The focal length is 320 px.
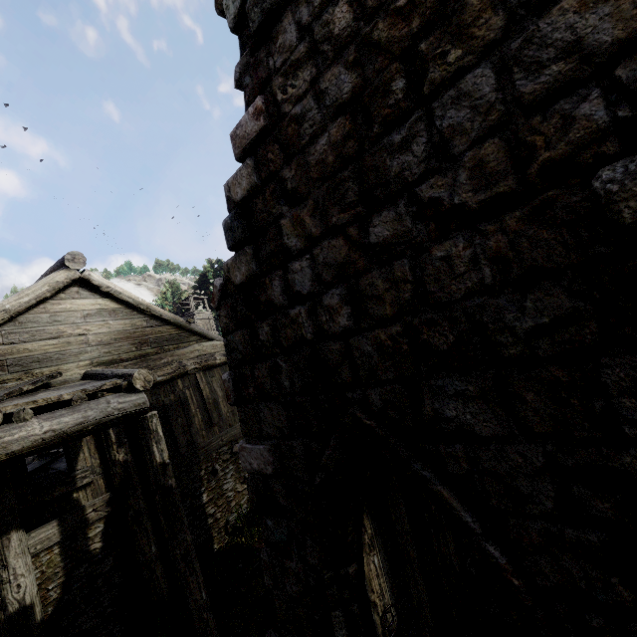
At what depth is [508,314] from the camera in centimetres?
176

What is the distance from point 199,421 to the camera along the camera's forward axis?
31.2 feet

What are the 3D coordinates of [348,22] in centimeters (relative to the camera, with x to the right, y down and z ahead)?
(22, -218, 235)

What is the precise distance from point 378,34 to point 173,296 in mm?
55861

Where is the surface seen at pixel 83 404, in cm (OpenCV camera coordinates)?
(-422, 154, 571)

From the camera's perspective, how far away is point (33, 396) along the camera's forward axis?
5.91m

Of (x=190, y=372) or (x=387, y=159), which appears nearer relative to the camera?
(x=387, y=159)

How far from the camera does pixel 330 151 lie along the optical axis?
2.55 m

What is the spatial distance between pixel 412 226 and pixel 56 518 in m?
8.74

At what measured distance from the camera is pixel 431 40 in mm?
1940

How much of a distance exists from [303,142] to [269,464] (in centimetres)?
318

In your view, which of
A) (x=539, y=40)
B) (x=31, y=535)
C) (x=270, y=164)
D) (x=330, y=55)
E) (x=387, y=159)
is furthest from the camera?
(x=31, y=535)

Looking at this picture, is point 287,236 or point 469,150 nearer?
point 469,150

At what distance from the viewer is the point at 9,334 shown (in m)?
6.72

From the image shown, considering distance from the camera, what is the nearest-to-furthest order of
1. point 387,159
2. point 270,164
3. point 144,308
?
1. point 387,159
2. point 270,164
3. point 144,308

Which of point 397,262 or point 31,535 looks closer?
point 397,262

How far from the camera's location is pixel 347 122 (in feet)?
7.93

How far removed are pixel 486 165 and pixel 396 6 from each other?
4.24 feet

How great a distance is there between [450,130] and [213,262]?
5175cm

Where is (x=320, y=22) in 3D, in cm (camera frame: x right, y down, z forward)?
(2, -235, 253)

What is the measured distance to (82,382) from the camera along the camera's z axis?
6996 mm

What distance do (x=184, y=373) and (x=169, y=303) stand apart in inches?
1855

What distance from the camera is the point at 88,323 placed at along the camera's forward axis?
793 centimetres
